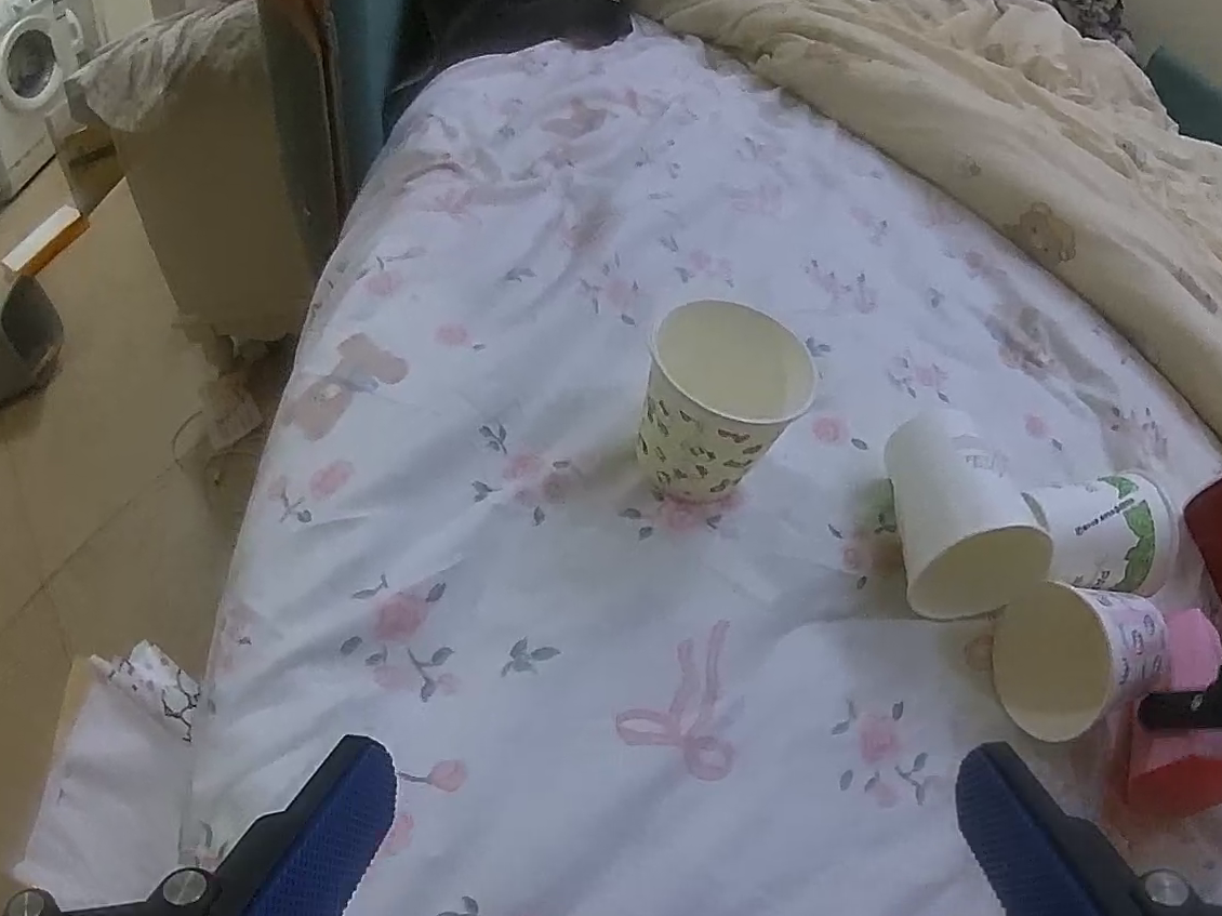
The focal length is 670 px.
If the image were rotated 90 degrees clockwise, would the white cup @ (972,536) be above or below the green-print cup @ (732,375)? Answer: below
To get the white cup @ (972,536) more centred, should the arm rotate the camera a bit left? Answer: no
